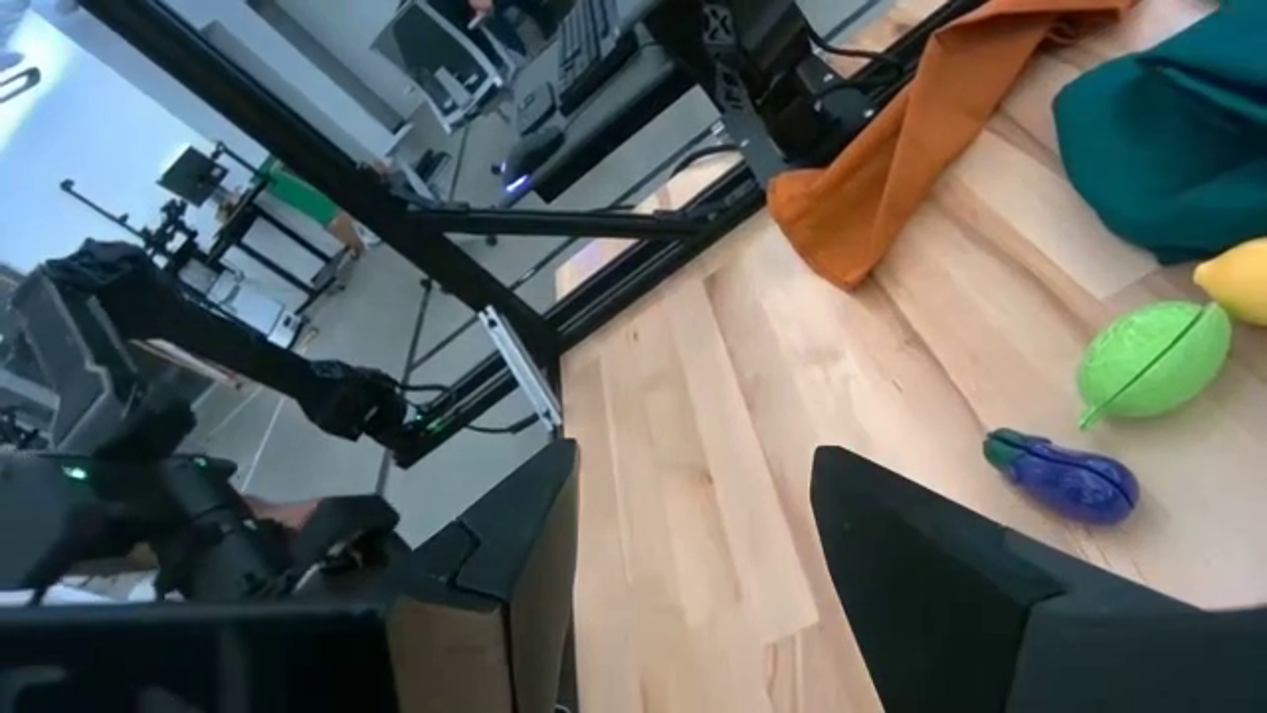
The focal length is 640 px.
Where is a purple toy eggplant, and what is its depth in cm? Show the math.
Location: (1075, 482)
Edges: (1050, 506), (1067, 451)
Apparent size = sqrt((1067 - 1050)^2 + (506 - 451)^2) = 58 px
True size ≈ 2.9 cm
Depth = focal length * true size / apparent size = 640 * 2.9 / 58 = 32.0 cm
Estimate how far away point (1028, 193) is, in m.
0.459
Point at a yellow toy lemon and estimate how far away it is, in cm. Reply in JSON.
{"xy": [1230, 276], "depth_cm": 31.3}
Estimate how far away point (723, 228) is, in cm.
67.8
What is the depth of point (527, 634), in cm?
6.7
